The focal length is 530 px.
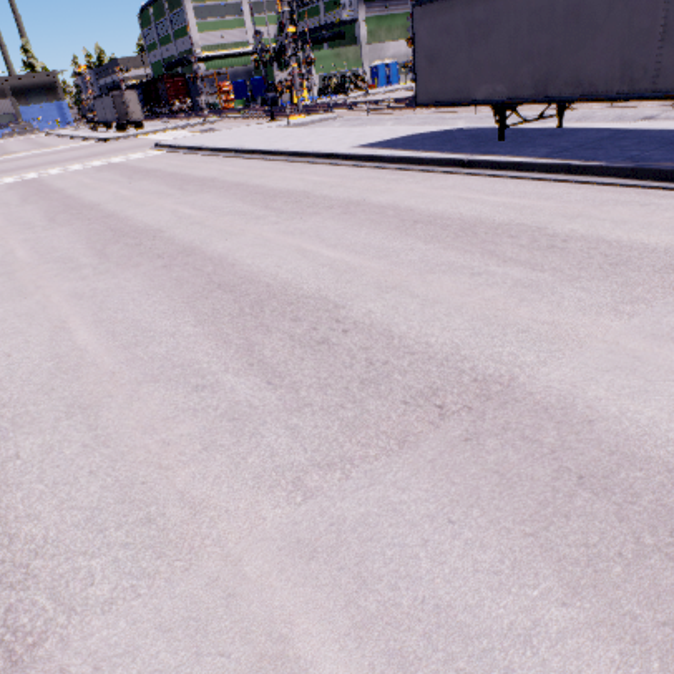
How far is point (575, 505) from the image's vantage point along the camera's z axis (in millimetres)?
3146

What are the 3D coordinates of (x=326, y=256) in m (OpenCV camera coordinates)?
(-0.18, -1.21, 8.23)

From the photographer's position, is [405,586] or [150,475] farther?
[150,475]

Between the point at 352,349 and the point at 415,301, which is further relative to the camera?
the point at 415,301

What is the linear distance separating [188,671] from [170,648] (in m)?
0.18

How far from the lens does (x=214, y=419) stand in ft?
14.6

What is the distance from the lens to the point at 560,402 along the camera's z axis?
13.5 ft

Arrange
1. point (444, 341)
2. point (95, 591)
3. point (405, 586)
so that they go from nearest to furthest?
1. point (405, 586)
2. point (95, 591)
3. point (444, 341)

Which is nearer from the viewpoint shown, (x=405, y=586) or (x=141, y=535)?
(x=405, y=586)

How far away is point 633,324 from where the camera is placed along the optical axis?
509 cm

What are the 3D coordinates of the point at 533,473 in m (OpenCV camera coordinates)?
(1.27, 0.89, 3.43)

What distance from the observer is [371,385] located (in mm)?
4642

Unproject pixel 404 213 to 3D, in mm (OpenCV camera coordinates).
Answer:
(1233, -2269, 10049)

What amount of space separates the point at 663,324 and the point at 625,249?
222 centimetres

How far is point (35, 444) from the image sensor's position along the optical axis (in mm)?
4417

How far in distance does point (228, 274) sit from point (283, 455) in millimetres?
4669

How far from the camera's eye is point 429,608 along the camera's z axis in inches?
104

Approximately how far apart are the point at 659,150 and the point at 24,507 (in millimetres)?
12292

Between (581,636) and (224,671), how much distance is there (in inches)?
66.2

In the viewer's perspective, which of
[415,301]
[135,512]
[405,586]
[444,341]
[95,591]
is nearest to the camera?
[405,586]

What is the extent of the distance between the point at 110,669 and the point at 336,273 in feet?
18.6

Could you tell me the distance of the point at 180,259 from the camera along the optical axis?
9096mm

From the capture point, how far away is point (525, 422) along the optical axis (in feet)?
12.9
